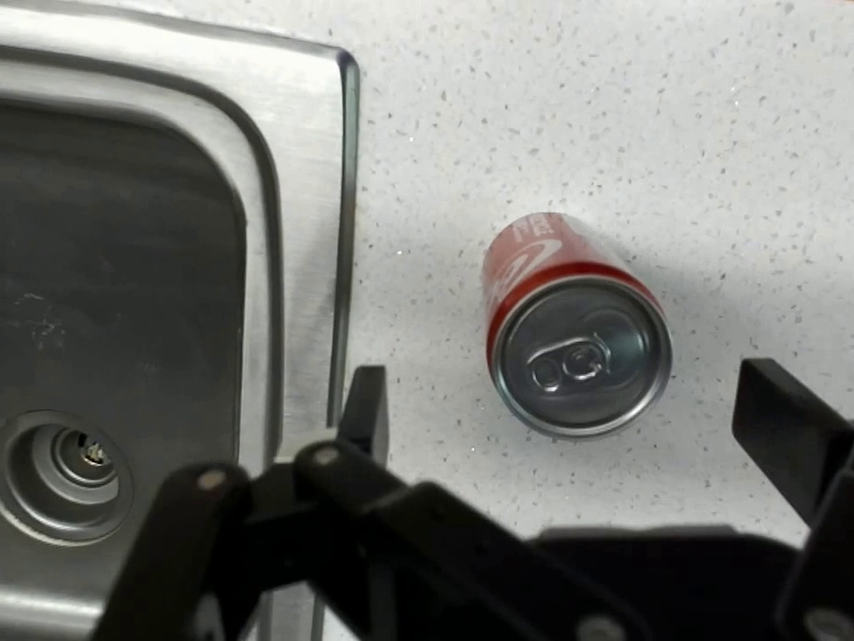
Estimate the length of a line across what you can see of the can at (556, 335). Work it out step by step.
Actual size ≈ 5.3 cm
Opposite edges: (498, 391), (628, 269)
Size in pixels = √((628 - 498)² + (391 - 269)²) = 178 px
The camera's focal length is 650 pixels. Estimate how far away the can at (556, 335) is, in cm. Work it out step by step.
Distance = focal length · actual size / size in pixels = 650 · 5.3 / 178 = 19.4 cm
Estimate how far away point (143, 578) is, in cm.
8.5
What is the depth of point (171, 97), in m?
0.277
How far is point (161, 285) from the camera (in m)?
0.438
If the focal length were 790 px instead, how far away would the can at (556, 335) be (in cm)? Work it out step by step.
Distance = focal length · actual size / size in pixels = 790 · 5.3 / 178 = 23.5 cm
